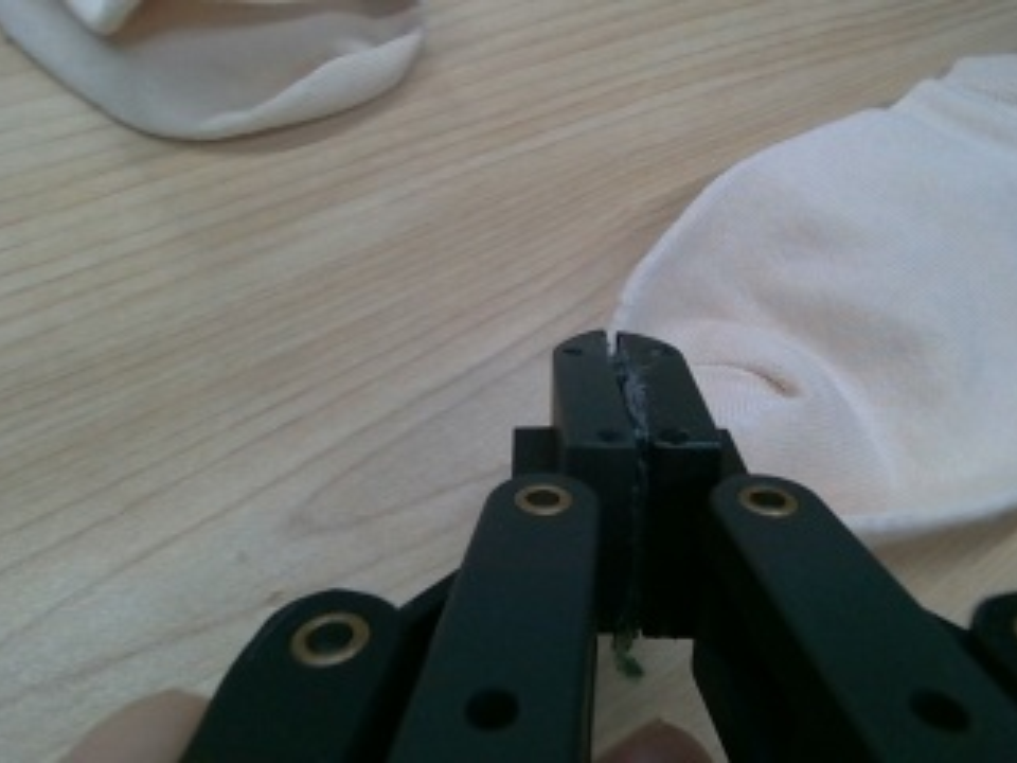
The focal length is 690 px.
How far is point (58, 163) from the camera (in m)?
0.13
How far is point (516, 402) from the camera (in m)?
0.12
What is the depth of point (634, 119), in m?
0.16
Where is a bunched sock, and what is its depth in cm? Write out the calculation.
Position in the image: (211, 65)
Opposite edges: (46, 69), (405, 69)
Size in the image = 405 − 46 = 359 px
Actual size ≈ 6.9 cm
Depth = focal length × actual size / size in the image = 690 × 6.9 / 359 = 13.3 cm
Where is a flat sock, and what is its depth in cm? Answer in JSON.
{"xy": [955, 303], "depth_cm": 13.2}
